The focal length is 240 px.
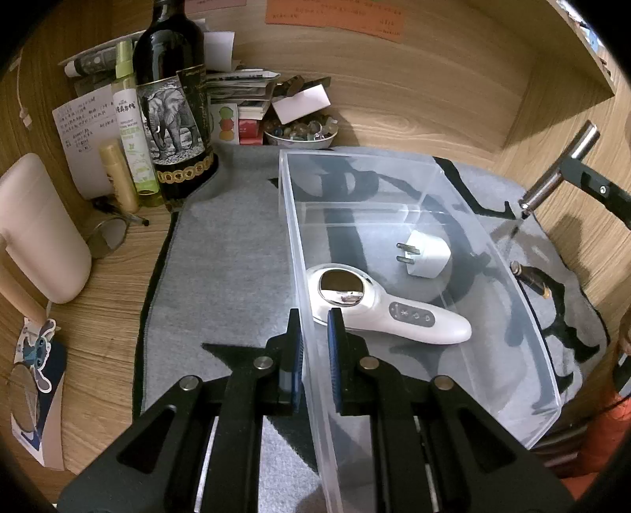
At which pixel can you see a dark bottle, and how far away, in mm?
(174, 98), 146 mm

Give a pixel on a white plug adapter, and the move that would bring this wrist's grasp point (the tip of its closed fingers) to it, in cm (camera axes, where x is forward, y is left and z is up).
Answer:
(428,252), offset (6.4, -9.9, 3.7)

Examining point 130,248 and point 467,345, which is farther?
point 130,248

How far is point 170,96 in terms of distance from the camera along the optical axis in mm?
142

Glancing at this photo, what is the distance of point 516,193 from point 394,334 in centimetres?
42.9

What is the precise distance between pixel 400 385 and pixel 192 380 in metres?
0.067

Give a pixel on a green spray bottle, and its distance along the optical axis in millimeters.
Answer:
(132, 130), 176 millimeters

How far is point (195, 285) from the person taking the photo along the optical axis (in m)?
0.186

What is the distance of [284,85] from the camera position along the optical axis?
262 mm

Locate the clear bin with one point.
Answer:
[394,158]

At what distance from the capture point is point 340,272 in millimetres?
164

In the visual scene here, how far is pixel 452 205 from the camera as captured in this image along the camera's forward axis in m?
0.195

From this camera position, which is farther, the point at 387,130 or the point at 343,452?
the point at 387,130

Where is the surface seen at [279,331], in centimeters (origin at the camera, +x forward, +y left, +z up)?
(17.1, 2.6, -5.6)

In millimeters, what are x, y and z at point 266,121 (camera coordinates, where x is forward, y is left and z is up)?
(283, 64, 177)

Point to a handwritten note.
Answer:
(83, 134)

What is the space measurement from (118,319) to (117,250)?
0.296 ft

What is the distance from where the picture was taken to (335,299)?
0.496 ft

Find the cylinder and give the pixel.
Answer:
(547, 185)

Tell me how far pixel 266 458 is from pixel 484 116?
1.987ft

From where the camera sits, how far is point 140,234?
0.225 meters

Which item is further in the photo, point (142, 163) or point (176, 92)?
point (142, 163)

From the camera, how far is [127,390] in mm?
126
